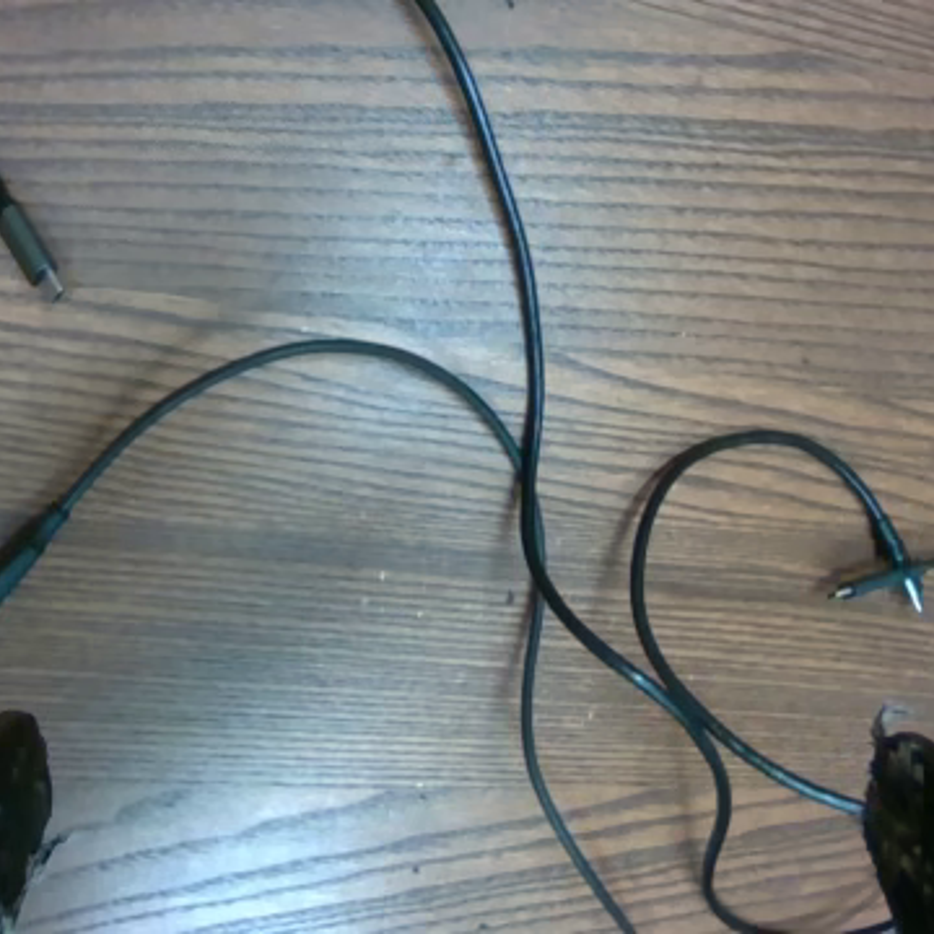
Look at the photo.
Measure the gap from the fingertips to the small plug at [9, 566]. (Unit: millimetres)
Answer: 213
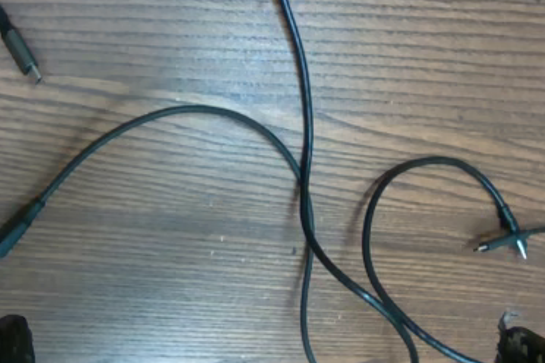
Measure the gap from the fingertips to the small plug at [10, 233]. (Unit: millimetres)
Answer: 213
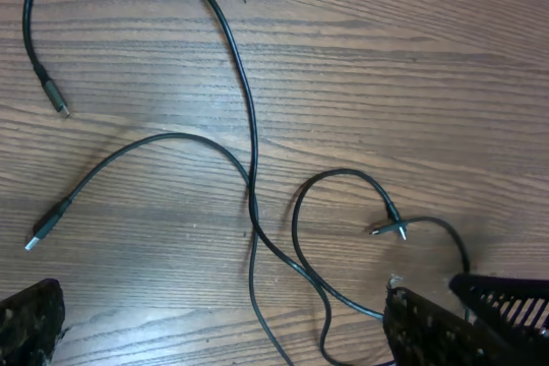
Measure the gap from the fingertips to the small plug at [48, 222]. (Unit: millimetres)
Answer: 208
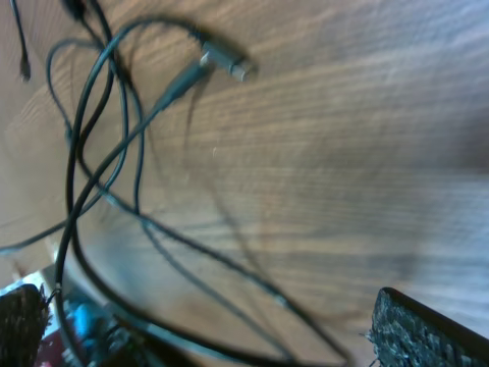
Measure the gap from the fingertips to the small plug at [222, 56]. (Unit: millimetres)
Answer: 118
